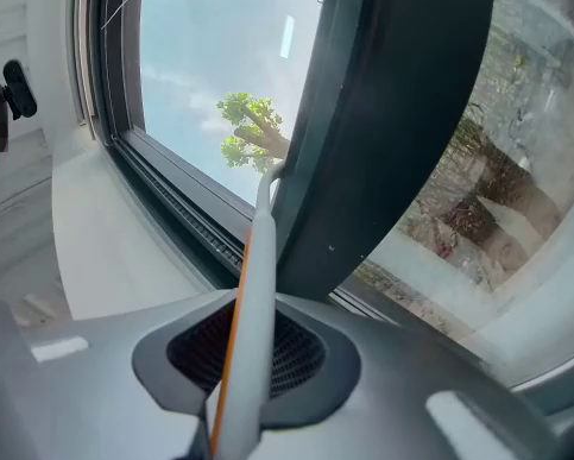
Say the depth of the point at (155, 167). 36.0 cm
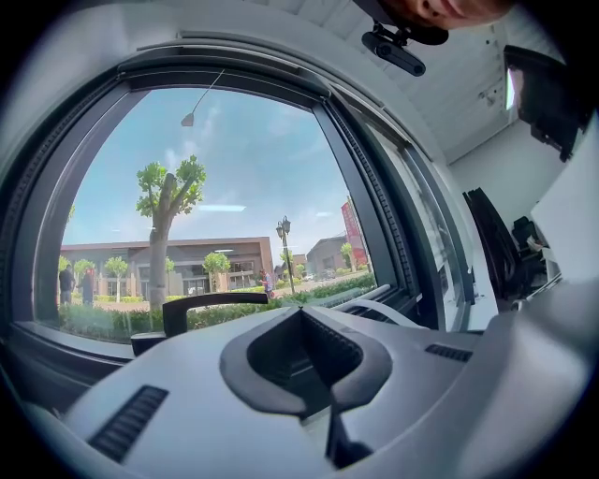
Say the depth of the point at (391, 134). 130.1 cm
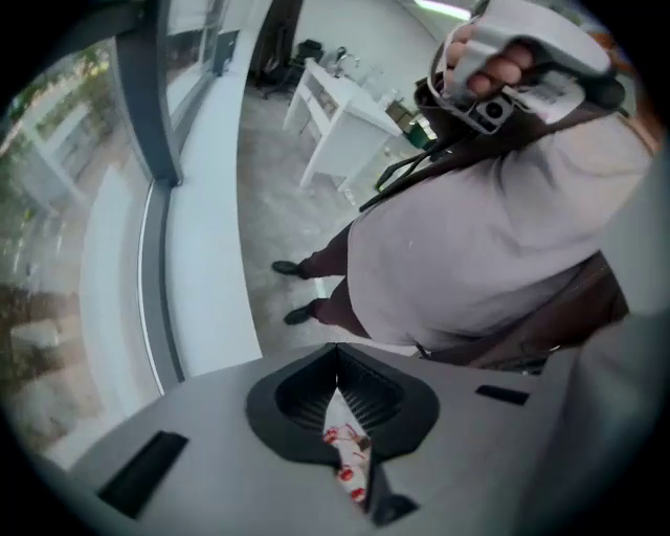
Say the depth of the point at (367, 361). 7.7 cm
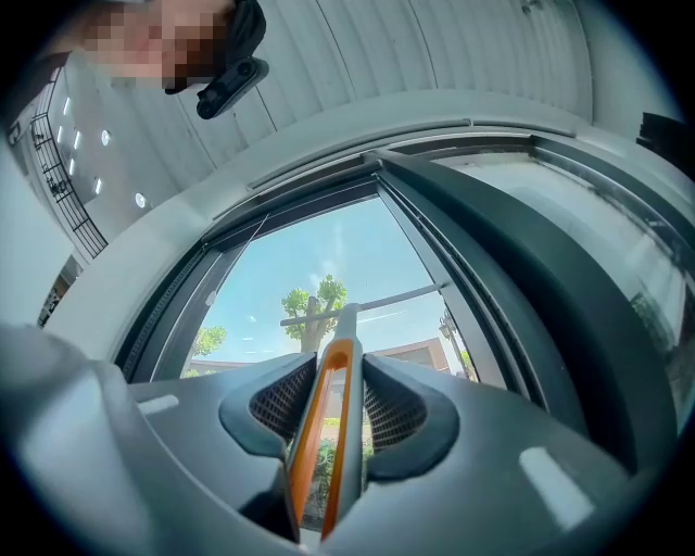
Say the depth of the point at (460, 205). 17.2 cm
